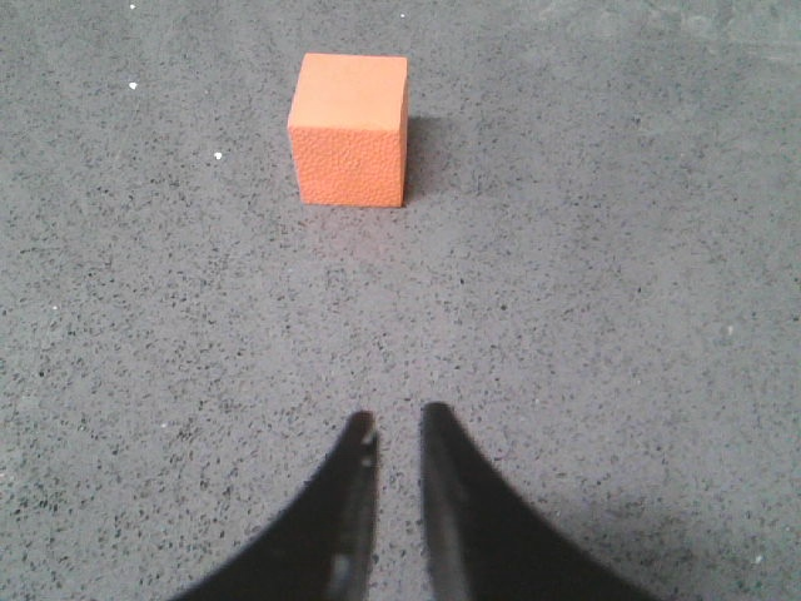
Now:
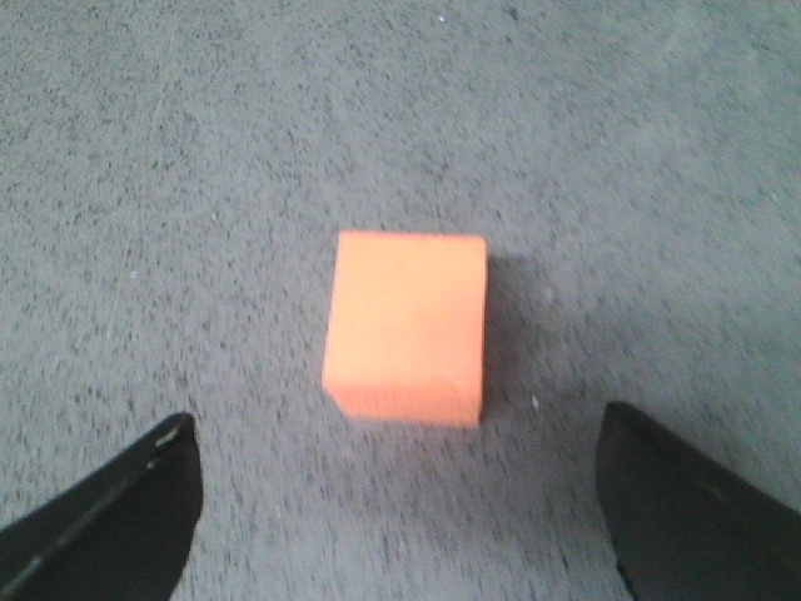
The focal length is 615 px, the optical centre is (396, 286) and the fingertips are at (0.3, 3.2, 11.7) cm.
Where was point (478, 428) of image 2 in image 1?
[402, 209]
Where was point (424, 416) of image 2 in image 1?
[361, 192]
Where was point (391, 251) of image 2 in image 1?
[340, 62]
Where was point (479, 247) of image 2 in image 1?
[402, 61]
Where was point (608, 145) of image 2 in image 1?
[504, 59]
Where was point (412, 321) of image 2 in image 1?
[353, 95]
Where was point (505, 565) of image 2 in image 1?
[417, 283]
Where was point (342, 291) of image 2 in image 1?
[304, 82]
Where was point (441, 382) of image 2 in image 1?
[372, 125]
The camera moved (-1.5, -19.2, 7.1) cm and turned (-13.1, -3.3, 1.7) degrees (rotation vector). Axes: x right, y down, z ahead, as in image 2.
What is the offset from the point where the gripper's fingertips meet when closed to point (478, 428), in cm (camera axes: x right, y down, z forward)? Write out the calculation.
Match in image 1: (402, 209)
Lens distortion: small
With the camera's turn undone = (402, 209) rotated by (13.1, 3.3, -1.7) degrees = (434, 58)
Parallax in y = 58 - 428 = -370 px
Pixels from centre = 58 - 286 = -228 px
Depth = (focal length * move down - pixels from centre * move ahead) / parallax = (615 * (-19.2) - (-228) * 7.1) / (-370) = (-11808 - (-1618.8)) / (-370) = -10189.2 / (-370) = 27.5 cm
Right of the camera = (x - centre x) * depth / focal length = (478 - 396) * 27.5 / 615 = 3.7 cm
Down from the camera = (y - centre y) * depth / focal length = (428 - 286) * 27.5 / 615 = 6.3 cm
Offset = (right, down, depth) - fingertips = (3.7, 6.3, 27.5) - (0.3, 3.2, 11.7) = (3.4, 3.1, 15.8) cm
Between the fingers? no
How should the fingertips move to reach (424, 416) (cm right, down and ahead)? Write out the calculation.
Match in image 1: (361, 192)
Lens distortion: small
With the camera's turn undone = (361, 192) rotated by (13.1, 3.3, -1.7) degrees = (390, 41)
Parallax in y = 41 - 416 = -375 px
Pixels from centre = 41 - 286 = -245 px
Depth = (focal length * move down - pixels from centre * move ahead) / parallax = (615 * (-19.2) - (-245) * 7.1) / (-375) = (-11808 - (-1739.5)) / (-375) = -10068.5 / (-375) = 26.8 cm
Right of the camera = (x - centre x) * depth / focal length = (424 - 396) * 26.8 / 615 = 1.2 cm
Down from the camera = (y - centre y) * depth / focal length = (416 - 286) * 26.8 / 615 = 5.7 cm
Offset = (right, down, depth) - fingertips = (1.2, 5.7, 26.8) - (0.3, 3.2, 11.7) = (0.9, 2.5, 15.1) cm
Between the fingers? no
